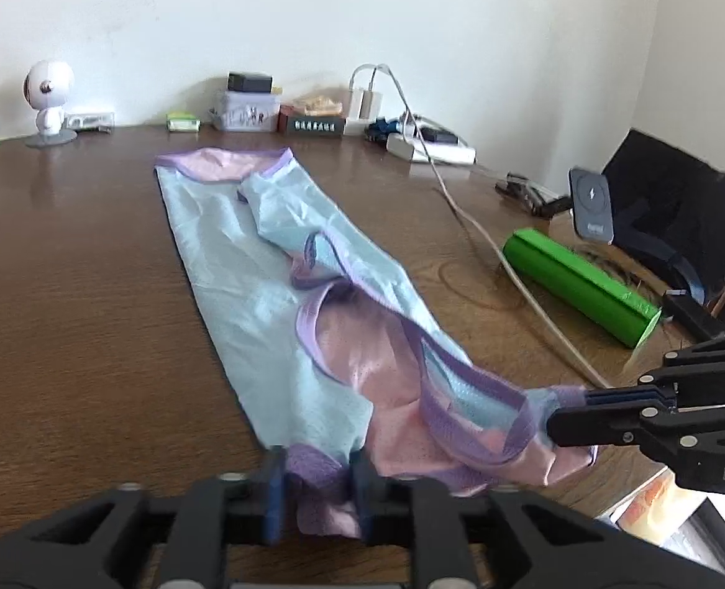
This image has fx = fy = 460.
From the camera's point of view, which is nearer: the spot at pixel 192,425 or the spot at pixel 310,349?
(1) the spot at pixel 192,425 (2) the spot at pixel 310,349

1

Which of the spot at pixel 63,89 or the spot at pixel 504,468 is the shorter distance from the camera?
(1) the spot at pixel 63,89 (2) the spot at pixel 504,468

2

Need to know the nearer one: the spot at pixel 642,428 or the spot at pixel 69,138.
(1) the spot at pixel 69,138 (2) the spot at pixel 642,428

2

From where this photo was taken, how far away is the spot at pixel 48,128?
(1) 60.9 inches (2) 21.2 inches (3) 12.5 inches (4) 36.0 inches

2

